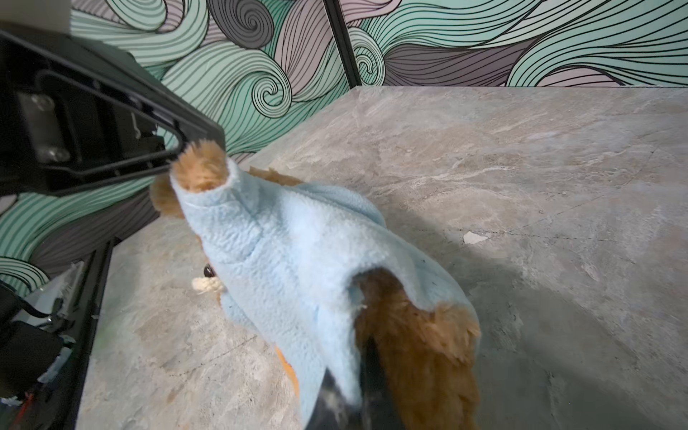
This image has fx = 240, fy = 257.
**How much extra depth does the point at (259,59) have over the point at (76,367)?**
0.317 m

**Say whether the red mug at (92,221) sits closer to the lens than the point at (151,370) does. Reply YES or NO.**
I don't see the red mug anywhere in the frame.

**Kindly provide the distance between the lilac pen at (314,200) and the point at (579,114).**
I don't see a lilac pen.

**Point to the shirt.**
(297,268)

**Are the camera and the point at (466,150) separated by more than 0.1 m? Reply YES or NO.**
YES

